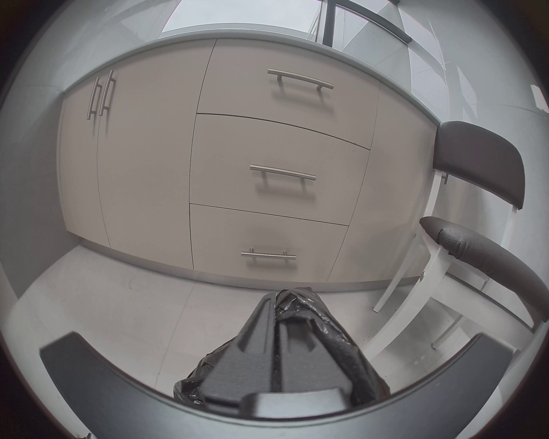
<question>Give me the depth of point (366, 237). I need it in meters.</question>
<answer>0.434 meters.</answer>
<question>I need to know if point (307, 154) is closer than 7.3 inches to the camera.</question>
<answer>No.</answer>
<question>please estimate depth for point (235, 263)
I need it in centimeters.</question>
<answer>43.0 centimeters.</answer>
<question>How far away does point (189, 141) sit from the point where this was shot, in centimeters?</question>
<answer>29.7 centimeters.</answer>
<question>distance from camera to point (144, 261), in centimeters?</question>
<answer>47.5 centimeters.</answer>
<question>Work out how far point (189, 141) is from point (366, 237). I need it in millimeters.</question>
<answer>575 millimeters.</answer>
